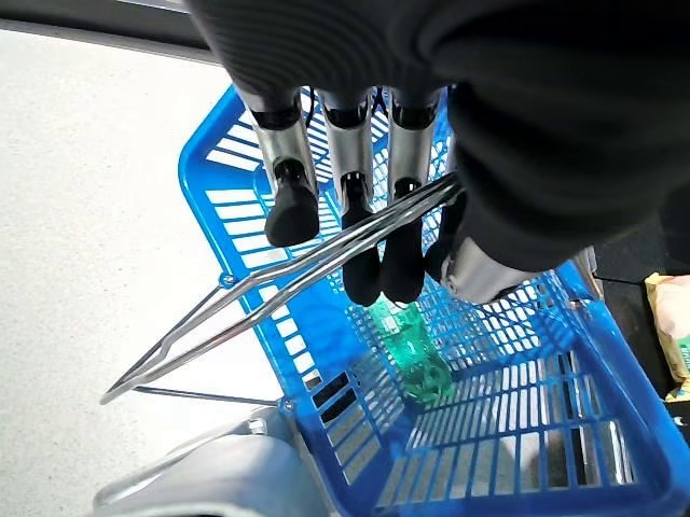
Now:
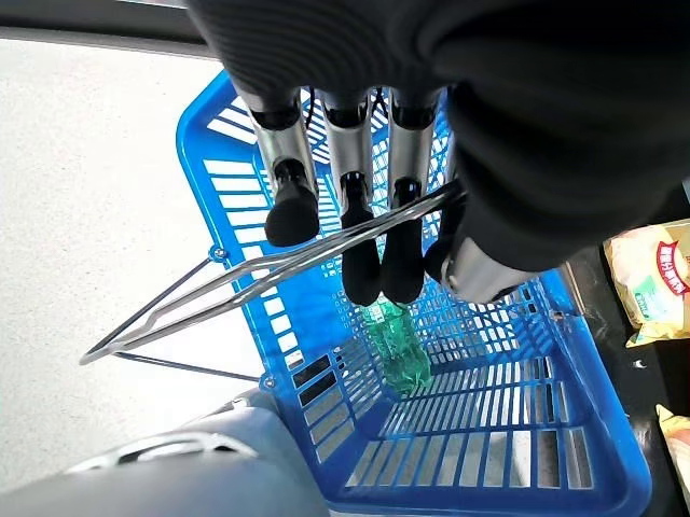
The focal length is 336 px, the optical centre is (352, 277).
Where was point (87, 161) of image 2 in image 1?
[134, 163]
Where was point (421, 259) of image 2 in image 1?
on the gripper
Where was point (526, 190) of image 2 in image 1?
on the gripper
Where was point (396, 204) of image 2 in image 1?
on the gripper
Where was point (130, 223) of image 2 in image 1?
[168, 226]
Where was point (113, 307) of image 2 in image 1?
[143, 308]
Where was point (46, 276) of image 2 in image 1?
[83, 272]
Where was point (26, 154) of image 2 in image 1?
[76, 152]
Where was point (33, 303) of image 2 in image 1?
[67, 297]
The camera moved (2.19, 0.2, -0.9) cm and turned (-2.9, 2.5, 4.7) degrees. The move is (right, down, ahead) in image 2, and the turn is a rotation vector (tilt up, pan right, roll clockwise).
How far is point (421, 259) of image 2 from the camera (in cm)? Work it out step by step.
Match in image 1: it moves with the camera, so can't triangulate
Depth: about 13.3 cm
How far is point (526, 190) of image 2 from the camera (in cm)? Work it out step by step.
Match in image 1: it moves with the camera, so can't triangulate
Depth: about 6.2 cm
